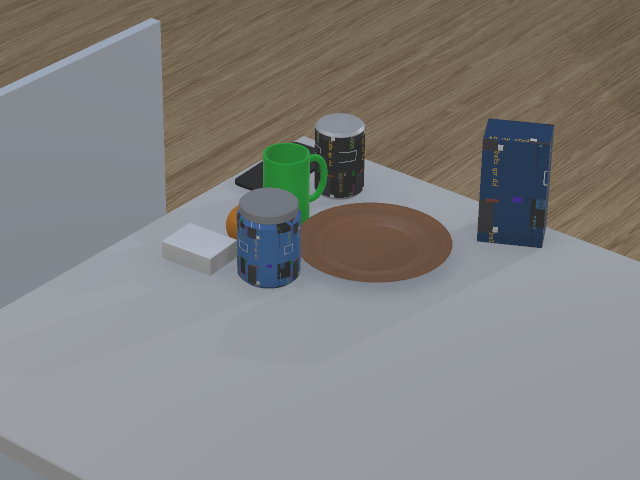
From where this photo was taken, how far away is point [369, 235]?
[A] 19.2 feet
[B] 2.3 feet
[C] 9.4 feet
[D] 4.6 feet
[C]
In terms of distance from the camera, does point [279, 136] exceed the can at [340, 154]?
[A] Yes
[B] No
[A]
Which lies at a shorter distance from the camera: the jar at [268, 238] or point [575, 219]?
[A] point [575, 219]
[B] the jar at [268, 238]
[B]
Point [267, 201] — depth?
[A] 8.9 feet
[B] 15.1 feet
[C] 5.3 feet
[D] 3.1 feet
[A]
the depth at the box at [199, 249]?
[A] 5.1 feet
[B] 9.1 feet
[B]
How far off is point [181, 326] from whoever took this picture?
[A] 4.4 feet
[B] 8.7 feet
[B]
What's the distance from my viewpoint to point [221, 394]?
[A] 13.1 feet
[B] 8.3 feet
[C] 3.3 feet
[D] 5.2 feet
[B]
